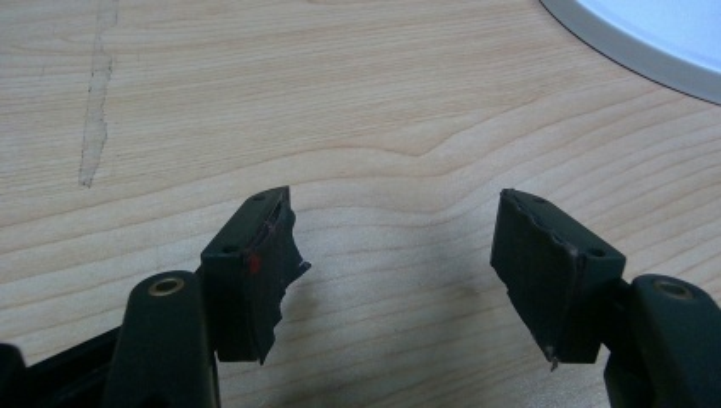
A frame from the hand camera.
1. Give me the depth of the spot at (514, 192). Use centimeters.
approximately 9.1 cm
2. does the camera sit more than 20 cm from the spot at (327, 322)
nope
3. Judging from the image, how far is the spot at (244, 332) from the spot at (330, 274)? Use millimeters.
approximately 48 mm
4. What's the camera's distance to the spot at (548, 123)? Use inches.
approximately 5.7 in
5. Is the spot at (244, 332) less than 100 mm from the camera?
yep
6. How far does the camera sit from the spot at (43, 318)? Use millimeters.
approximately 106 mm
